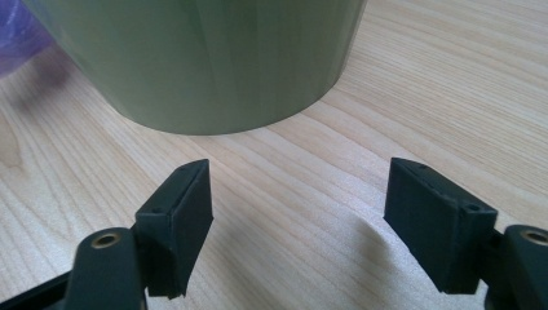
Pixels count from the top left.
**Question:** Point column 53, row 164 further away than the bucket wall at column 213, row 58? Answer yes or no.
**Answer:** Yes

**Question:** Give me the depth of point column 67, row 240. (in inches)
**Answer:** It's roughly 4.4 inches from the lens.

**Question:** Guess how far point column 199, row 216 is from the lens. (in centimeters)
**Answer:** Estimated at 8.0 centimeters.

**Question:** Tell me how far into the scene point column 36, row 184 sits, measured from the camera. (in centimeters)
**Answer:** That's 12.7 centimeters.

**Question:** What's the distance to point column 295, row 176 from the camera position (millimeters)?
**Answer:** Maybe 127 millimeters.

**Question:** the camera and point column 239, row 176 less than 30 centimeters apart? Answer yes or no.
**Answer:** Yes

